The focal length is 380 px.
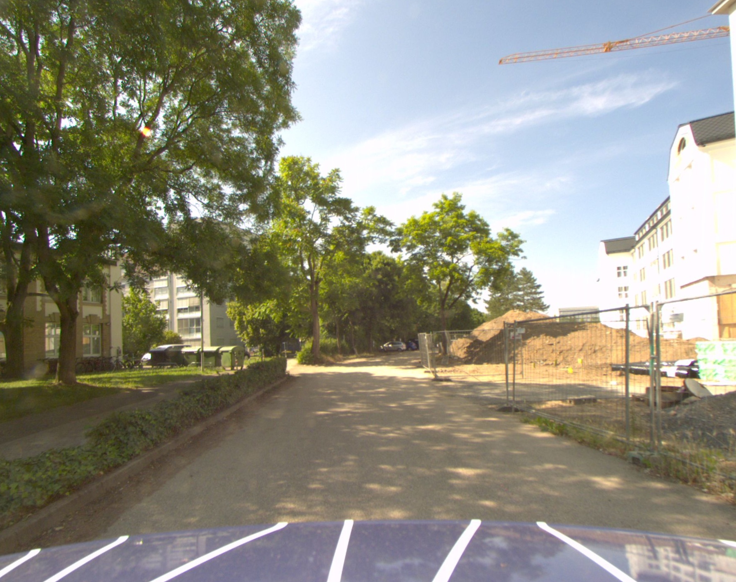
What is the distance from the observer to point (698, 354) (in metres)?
13.0

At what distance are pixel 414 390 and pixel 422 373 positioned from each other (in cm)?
614

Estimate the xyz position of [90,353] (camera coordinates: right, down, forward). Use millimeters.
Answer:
(-18571, 4116, 23831)

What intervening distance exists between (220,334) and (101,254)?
49986 millimetres

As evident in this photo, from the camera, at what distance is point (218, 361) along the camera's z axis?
22.1 metres

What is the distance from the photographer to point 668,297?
54794 mm

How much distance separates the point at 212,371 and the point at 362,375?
8.32 m

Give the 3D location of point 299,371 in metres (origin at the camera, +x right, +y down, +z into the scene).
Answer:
(-4.10, 4.79, 21.69)

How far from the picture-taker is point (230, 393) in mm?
8415

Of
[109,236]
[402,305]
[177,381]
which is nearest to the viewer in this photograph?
[109,236]

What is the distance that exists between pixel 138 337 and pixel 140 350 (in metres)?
1.69

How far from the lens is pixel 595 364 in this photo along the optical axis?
1944 centimetres

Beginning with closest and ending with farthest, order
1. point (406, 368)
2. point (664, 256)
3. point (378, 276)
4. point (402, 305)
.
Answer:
point (406, 368) < point (378, 276) < point (402, 305) < point (664, 256)

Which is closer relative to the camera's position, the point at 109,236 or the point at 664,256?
the point at 109,236

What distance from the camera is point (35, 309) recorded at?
21.2m

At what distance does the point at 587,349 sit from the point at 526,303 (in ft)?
204

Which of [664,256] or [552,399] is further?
[664,256]

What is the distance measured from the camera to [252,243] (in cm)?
1193

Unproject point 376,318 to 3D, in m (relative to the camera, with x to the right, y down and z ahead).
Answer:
(0.71, 2.82, 37.91)

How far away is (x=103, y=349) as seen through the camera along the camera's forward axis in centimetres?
2454

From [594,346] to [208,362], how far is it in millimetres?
21767

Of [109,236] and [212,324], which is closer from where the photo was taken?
[109,236]

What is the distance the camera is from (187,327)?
53.2m
